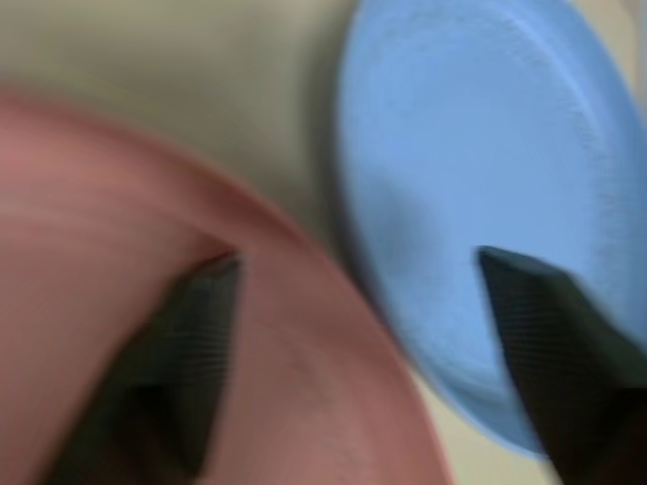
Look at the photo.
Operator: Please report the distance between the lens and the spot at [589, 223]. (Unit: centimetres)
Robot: 20.4 cm
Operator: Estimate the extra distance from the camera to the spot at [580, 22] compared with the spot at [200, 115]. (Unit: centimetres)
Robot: 9.6 cm
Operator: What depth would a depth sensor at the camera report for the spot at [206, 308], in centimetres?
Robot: 7.3 cm
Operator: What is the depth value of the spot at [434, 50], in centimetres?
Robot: 15.8 cm
